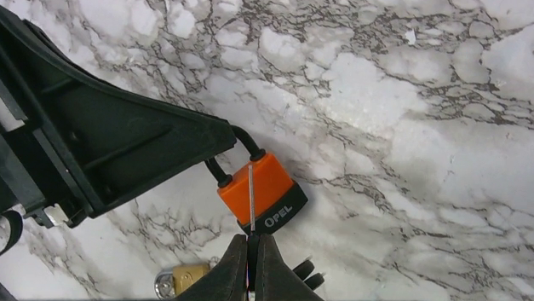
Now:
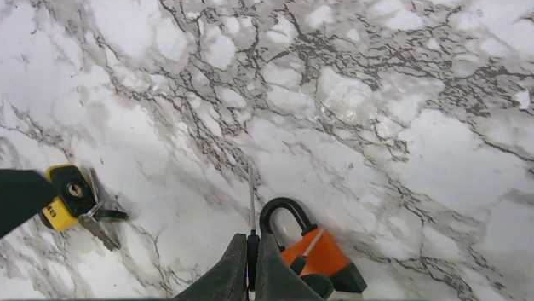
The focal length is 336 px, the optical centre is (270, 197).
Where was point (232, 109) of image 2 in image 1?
[193, 70]
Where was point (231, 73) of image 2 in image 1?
[192, 41]
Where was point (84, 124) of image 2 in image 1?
hidden
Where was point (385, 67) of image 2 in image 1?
[309, 23]
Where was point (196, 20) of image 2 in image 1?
[163, 0]
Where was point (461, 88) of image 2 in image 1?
[366, 33]
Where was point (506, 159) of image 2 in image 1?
[402, 86]
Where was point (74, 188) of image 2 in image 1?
hidden
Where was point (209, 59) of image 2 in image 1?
[175, 30]
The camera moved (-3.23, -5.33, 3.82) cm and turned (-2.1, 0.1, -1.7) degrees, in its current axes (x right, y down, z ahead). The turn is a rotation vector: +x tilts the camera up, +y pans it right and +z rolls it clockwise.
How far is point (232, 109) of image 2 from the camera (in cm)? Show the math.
In image 1: (193, 70)
Lens distortion: small
With the camera's turn undone = (193, 70) rotated by (2.1, -0.1, 1.7) degrees = (195, 53)
Parallax in y = 53 − 109 = -56 px
Pixels from centre = 53 − 197 = -144 px
Depth = (focal length × move down − pixels from centre × move ahead) / parallax = (336 × (-5.33) − (-144) × 3.82) / (-56) = (-1790.88 − (-550.08)) / (-56) = -1240.8 / (-56) = 22.2 cm
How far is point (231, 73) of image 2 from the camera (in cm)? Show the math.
In image 1: (192, 41)
Lens distortion: small
With the camera's turn undone = (192, 41) rotated by (2.1, -0.1, 1.7) degrees = (195, 23)
Parallax in y = 23 − 73 = -50 px
Pixels from centre = 23 − 197 = -174 px
Depth = (focal length × move down − pixels from centre × move ahead) / parallax = (336 × (-5.33) − (-174) × 3.82) / (-50) = (-1790.88 − (-664.68)) / (-50) = -1126.2 / (-50) = 22.5 cm
